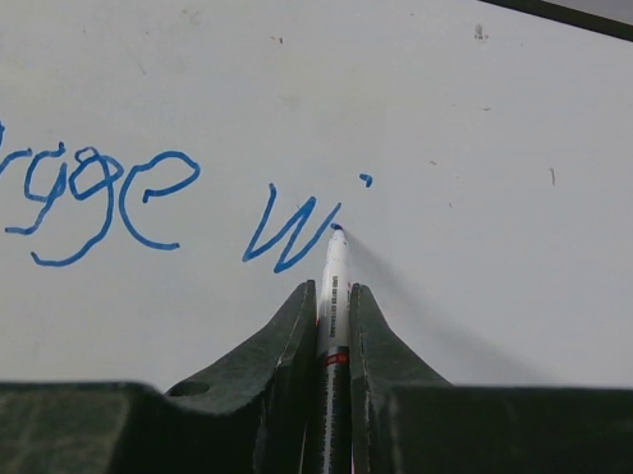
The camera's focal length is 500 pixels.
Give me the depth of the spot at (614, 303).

19.9 centimeters

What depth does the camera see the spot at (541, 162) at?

19.0 centimeters

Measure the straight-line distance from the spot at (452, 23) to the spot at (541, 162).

6.3 centimeters

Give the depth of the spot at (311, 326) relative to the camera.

11.9 centimeters

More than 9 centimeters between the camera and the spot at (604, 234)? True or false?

true

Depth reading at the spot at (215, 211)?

20.6 centimeters

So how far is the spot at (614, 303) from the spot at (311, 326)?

14.7 centimeters

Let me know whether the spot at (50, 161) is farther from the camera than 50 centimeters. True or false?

false

